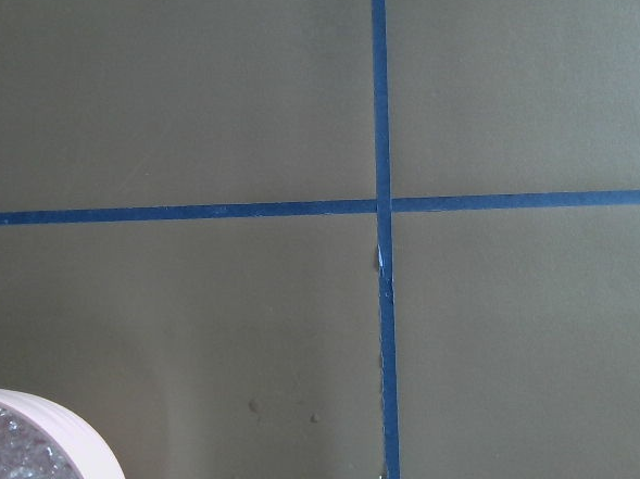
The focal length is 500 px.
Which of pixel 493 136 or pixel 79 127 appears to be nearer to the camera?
pixel 493 136

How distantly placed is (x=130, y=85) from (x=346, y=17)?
0.570 ft

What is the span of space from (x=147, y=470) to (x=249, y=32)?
0.34m

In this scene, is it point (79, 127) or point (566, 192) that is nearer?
point (566, 192)

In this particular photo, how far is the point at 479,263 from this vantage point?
358 millimetres

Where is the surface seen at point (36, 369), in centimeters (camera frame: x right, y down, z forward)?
(-21.3, 9.8, 37.7)

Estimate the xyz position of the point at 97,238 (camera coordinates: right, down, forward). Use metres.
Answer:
(-0.169, -0.001, 0.382)

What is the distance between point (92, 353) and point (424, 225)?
26.3cm

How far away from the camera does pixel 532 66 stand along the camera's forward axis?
36.5 cm

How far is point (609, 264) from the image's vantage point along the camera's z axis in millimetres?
351

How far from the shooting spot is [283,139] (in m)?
0.38

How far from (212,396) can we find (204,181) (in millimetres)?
158

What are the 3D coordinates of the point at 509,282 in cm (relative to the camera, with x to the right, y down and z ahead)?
(13.3, 3.1, 35.5)

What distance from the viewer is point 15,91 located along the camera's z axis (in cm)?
39.6

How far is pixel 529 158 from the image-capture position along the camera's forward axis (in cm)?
36.0

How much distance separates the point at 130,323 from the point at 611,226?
1.158 ft

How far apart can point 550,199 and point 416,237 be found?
9.8 centimetres

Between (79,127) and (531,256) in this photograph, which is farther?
(79,127)

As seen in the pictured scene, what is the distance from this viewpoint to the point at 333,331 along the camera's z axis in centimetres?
36.2

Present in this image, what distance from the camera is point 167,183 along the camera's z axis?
0.38m

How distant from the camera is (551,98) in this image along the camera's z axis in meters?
0.36
